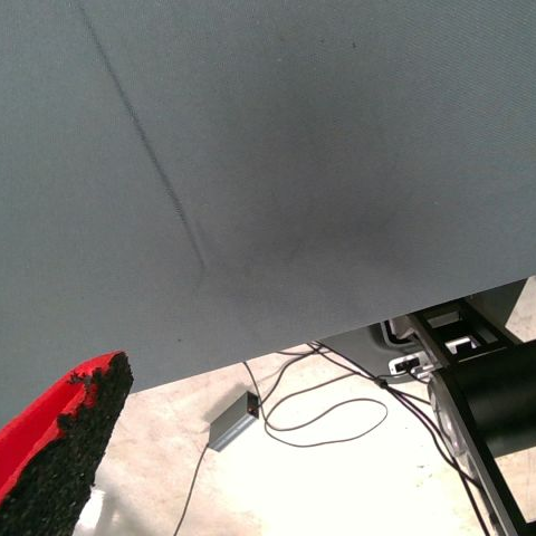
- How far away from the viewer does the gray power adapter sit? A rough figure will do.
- 150 centimeters
